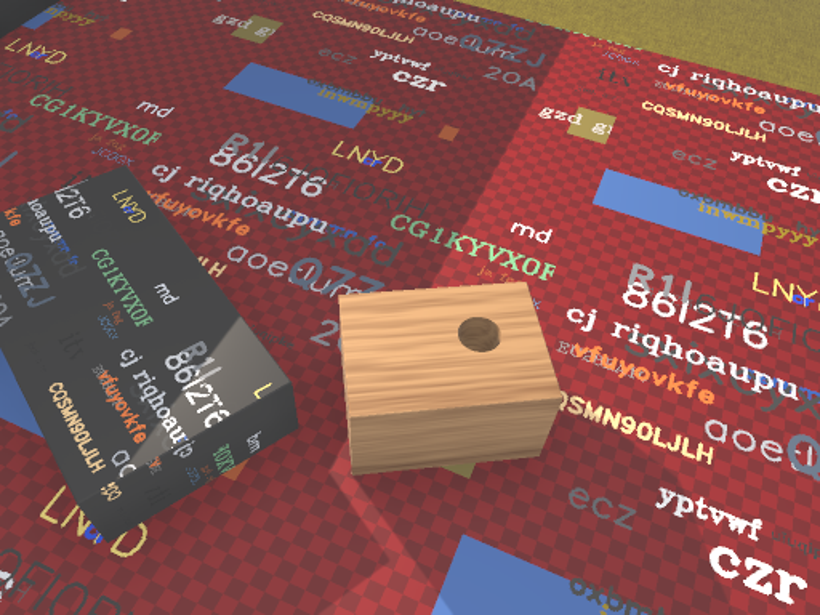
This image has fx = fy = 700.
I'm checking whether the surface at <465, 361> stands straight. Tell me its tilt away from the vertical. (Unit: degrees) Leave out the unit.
90
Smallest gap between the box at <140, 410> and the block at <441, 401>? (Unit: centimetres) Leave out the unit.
2.8
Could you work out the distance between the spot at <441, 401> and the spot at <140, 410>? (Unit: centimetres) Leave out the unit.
15.2
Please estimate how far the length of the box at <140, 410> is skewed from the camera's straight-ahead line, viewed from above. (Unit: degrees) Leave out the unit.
41
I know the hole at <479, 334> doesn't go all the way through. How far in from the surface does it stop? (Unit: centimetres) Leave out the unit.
2.8
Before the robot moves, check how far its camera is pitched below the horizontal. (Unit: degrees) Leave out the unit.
51
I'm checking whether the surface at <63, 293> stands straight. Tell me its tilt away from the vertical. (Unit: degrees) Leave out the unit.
90
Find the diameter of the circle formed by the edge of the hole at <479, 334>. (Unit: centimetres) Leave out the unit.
2.4
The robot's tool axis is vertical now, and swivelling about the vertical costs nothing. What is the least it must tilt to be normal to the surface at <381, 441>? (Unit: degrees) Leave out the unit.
90
